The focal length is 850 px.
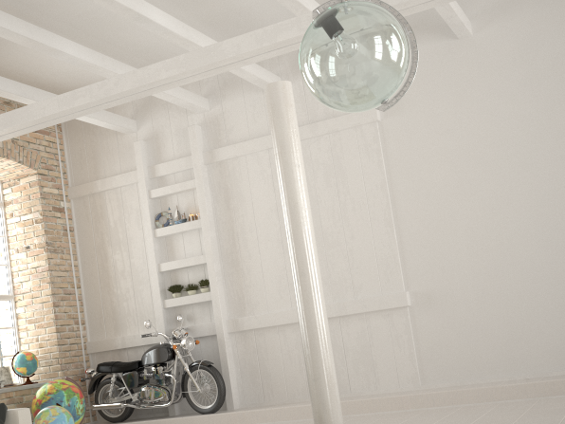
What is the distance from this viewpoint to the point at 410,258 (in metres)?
10.1

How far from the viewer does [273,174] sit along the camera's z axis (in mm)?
10848

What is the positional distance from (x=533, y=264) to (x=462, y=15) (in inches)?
111

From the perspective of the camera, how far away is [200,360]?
10480mm

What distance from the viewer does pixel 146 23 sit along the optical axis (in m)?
8.07

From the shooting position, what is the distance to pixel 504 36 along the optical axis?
9.90 meters

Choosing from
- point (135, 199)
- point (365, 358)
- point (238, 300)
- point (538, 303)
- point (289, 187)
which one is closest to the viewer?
point (289, 187)

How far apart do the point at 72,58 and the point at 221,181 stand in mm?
3087

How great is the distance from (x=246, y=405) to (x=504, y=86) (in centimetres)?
492

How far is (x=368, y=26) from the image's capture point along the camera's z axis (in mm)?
3745

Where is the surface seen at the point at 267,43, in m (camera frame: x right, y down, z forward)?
(-0.14, -1.46, 7.47)

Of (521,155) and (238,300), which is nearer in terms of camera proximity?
(521,155)

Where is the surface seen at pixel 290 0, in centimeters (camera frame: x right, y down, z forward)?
(7, -199, 814)

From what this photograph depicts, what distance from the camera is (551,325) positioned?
942 centimetres

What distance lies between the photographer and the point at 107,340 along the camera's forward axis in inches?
455

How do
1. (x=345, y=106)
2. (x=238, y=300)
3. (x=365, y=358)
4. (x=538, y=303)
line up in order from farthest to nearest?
(x=238, y=300) → (x=365, y=358) → (x=538, y=303) → (x=345, y=106)

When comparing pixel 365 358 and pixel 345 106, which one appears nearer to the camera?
pixel 345 106

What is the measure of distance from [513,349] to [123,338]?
511 cm

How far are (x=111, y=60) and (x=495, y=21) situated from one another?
4.35 meters

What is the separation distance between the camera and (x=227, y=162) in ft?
36.5

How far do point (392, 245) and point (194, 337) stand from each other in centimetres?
289

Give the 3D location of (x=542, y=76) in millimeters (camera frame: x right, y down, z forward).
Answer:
(2845, -1480, 9694)

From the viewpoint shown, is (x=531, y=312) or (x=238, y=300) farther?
(x=238, y=300)
